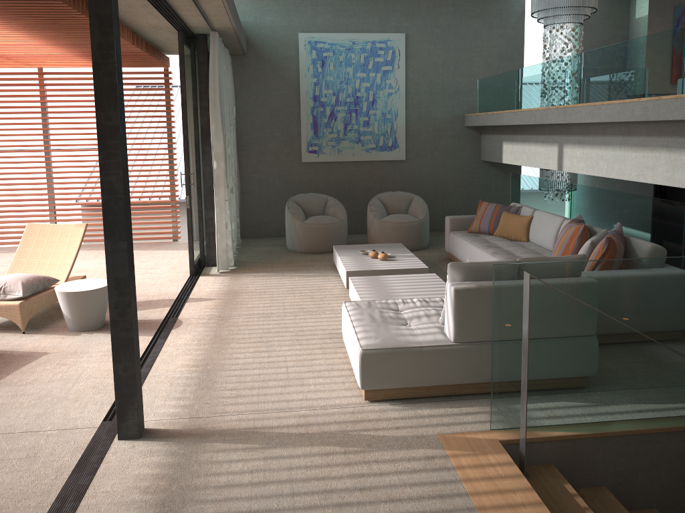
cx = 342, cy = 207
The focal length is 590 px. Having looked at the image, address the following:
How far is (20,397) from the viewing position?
3.98 meters

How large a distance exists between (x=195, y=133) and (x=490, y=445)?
216 inches

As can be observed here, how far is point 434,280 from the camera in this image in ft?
19.2

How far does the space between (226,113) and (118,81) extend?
179 inches

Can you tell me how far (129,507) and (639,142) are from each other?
204 inches

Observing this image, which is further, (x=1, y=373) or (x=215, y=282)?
(x=215, y=282)

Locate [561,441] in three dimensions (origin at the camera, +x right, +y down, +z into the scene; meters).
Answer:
(1.24, 1.33, 3.35)

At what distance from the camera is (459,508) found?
271 cm

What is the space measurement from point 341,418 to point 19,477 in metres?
1.75

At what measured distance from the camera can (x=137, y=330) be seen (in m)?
3.40

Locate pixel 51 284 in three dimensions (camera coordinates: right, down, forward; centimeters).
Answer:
(-282, 76, 573)

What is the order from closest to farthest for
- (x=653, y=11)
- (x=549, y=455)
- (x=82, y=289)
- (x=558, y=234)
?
(x=549, y=455), (x=82, y=289), (x=558, y=234), (x=653, y=11)

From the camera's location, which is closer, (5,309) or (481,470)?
(481,470)

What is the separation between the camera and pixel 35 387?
4132 mm

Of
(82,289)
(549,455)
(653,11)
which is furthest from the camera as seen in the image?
(653,11)

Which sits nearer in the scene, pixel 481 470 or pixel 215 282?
pixel 481 470

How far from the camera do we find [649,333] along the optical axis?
3.45 meters

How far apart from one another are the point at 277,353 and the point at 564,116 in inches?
160

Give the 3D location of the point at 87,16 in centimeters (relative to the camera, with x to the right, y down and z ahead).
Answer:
(-226, -169, 524)

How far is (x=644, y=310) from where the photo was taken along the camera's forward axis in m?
3.42

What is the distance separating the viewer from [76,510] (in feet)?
8.99

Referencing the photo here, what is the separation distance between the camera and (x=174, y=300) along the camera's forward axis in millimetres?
6221

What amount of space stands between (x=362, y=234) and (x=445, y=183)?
163 cm
